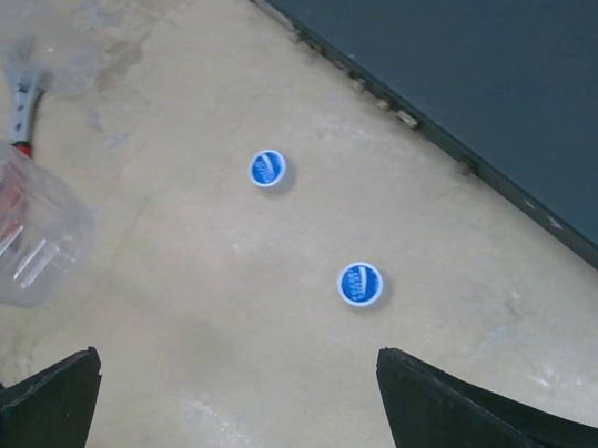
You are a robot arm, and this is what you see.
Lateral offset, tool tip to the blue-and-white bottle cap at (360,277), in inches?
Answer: 3.1 inches right
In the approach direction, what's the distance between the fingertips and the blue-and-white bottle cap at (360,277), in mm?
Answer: 132 millimetres
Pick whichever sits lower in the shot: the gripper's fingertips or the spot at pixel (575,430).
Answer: the spot at pixel (575,430)
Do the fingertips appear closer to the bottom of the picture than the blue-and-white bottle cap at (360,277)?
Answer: yes
